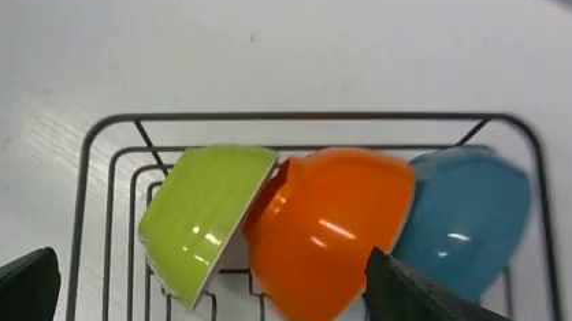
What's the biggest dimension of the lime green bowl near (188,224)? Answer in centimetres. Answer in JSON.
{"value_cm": 7.9}
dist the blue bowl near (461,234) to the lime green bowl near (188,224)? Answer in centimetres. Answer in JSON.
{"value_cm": 13.3}
